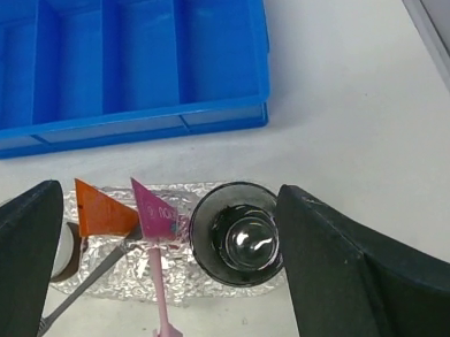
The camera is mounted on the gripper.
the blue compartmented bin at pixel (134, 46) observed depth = 0.556 m.
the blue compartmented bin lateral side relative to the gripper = Left.
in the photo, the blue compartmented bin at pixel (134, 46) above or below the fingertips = Above.
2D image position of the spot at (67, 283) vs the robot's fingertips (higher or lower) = Lower.
